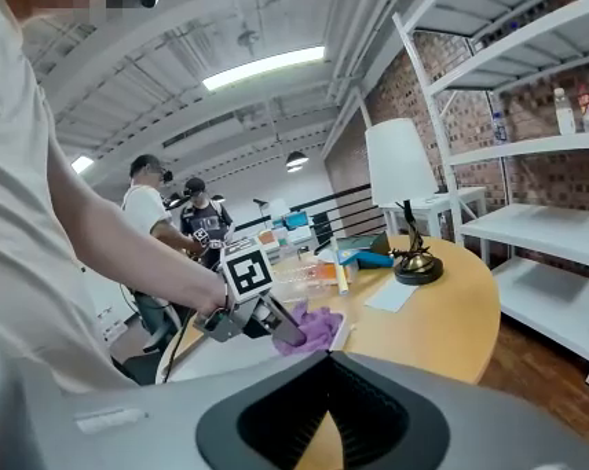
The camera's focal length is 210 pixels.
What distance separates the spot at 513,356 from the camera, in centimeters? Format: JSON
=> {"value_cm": 59.1}
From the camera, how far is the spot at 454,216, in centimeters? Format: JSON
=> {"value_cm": 102.7}
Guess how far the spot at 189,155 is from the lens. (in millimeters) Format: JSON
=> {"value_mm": 4153}
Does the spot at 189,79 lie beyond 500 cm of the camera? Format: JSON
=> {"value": false}
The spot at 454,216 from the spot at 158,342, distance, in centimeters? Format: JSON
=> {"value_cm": 170.3}
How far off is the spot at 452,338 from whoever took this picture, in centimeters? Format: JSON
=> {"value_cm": 24.4}
